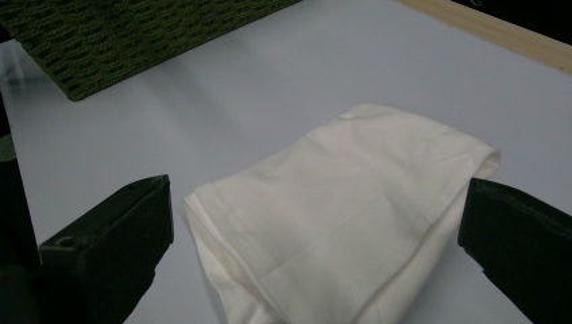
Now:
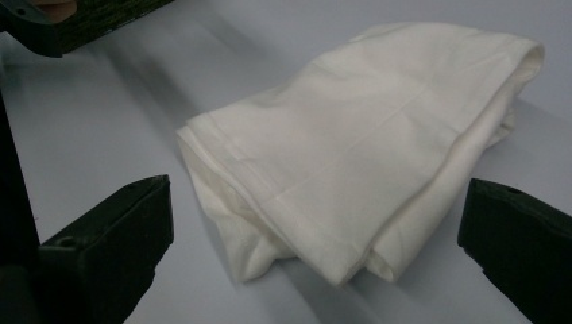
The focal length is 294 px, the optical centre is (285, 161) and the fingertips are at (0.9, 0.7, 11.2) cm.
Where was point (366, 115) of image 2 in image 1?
[353, 194]
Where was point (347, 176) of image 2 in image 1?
[335, 254]
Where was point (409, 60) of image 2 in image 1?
[392, 146]
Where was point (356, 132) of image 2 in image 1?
[344, 211]
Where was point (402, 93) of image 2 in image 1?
[385, 177]
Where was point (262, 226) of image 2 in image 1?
[260, 296]
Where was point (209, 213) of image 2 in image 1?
[212, 281]
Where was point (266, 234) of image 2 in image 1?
[263, 304]
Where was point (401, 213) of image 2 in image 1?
[380, 294]
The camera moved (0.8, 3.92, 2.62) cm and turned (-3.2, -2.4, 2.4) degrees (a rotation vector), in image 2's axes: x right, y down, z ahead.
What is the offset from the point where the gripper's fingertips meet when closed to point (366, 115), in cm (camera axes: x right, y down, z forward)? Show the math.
Match in image 1: (353, 194)
Lens distortion: small
Corrected for the turn = (353, 194) rotated by (3.2, 2.4, -2.4) degrees = (367, 175)
Disparity in y = 175 - 115 = 60 px
Pixels from centre = 175 - 161 = 14 px
Depth = (focal length · move down - pixels from centre · move ahead) / disparity = (294 · 3.92 - 14 · 2.62) / 60 = (1152.48 - 36.68) / 60 = 1115.8 / 60 = 18.6 cm
Right of the camera = (x - centre x) · depth / focal length = (366 - 285) · 18.6 / 294 = 5.1 cm
Down from the camera = (y - centre y) · depth / focal length = (115 - 161) · 18.6 / 294 = -2.9 cm
From the fingertips = (right, down, depth) - fingertips = (5.1, -2.9, 18.6) - (0.9, 0.7, 11.2) = (4.2, -3.6, 7.4) cm
Between the fingers? no
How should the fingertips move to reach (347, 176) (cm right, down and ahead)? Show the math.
Match in image 1: (335, 254)
Lens distortion: small
Corrected for the turn = (335, 254) rotated by (3.2, 2.4, -2.4) degrees = (350, 235)
Disparity in y = 235 - 176 = 59 px
Pixels from centre = 235 - 161 = 74 px
Depth = (focal length · move down - pixels from centre · move ahead) / disparity = (294 · 3.92 - 74 · 2.62) / 59 = (1152.48 - 193.88) / 59 = 958.6 / 59 = 16.2 cm
Right of the camera = (x - centre x) · depth / focal length = (347 - 285) · 16.2 / 294 = 3.4 cm
Down from the camera = (y - centre y) · depth / focal length = (176 - 161) · 16.2 / 294 = 0.8 cm
From the fingertips = (right, down, depth) - fingertips = (3.4, 0.8, 16.2) - (0.9, 0.7, 11.2) = (2.5, 0.1, 5.0) cm
Between the fingers? no
